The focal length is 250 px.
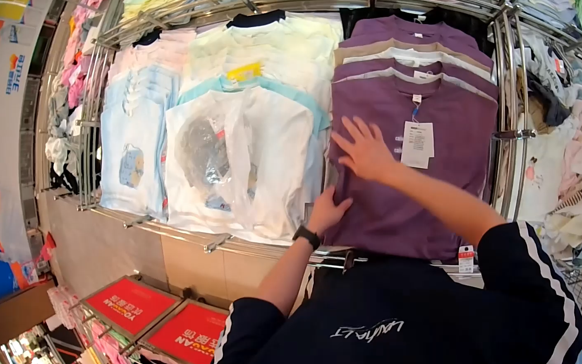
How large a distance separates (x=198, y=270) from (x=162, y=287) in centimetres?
52.8

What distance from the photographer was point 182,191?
30.28 inches

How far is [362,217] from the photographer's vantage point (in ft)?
2.113

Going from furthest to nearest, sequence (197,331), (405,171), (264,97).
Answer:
(197,331) → (264,97) → (405,171)

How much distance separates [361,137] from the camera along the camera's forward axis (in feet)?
1.746

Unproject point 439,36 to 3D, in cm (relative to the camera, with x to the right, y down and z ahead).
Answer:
(39.9, -41.7, 53.7)

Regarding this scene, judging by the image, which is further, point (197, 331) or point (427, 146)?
point (197, 331)

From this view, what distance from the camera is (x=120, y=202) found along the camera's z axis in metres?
0.919

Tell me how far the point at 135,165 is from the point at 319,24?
0.829 metres

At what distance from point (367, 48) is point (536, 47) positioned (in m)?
0.520

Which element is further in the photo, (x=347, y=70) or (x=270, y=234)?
(x=270, y=234)

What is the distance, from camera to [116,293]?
61.31 inches

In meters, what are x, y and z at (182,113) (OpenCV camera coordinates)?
(-0.348, -0.210, 0.729)

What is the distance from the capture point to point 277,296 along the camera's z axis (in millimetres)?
451

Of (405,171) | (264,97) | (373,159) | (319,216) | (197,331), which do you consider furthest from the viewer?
(197,331)

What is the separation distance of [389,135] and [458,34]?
0.377 m

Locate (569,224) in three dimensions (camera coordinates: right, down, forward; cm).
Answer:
(83.9, 13.5, 40.8)

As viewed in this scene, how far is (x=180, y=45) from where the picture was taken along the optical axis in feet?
2.486

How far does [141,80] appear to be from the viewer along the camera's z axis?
31.78 inches

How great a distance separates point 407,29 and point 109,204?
1300 millimetres

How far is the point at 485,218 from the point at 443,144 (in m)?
0.298

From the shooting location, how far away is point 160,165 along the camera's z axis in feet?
2.591
